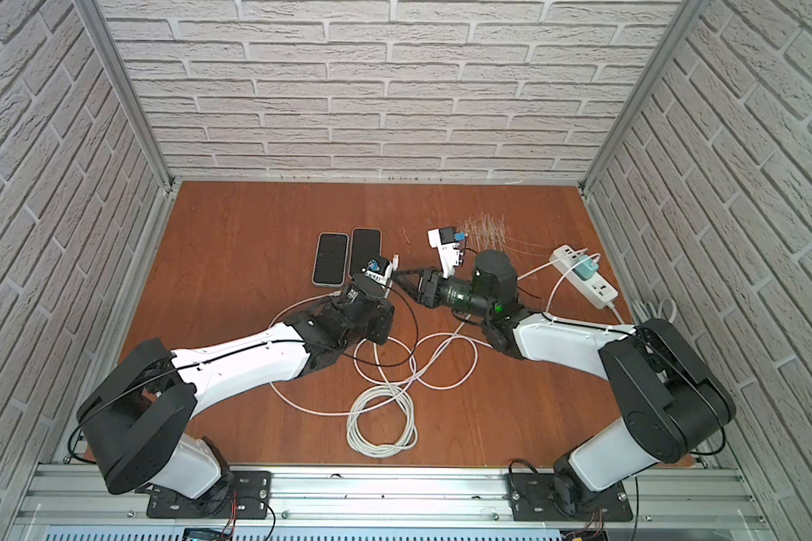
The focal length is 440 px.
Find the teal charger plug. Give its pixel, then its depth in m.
(585, 270), 0.975 m
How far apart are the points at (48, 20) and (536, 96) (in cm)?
102.0
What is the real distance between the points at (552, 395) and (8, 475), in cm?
96.1
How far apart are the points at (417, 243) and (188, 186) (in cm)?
64.4
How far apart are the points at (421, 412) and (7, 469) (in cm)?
69.7
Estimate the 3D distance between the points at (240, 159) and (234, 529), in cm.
84.3
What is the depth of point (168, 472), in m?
0.54
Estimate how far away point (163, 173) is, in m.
1.22
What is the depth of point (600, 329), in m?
0.56
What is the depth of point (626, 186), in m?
1.11
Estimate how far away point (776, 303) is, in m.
0.71
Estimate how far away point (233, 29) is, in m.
0.94
